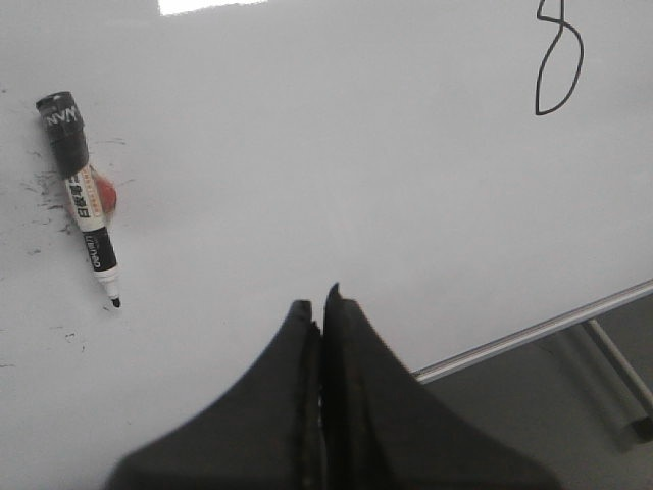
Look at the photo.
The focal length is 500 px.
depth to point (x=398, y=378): 0.085 m
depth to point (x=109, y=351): 0.366 m
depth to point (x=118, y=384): 0.377 m
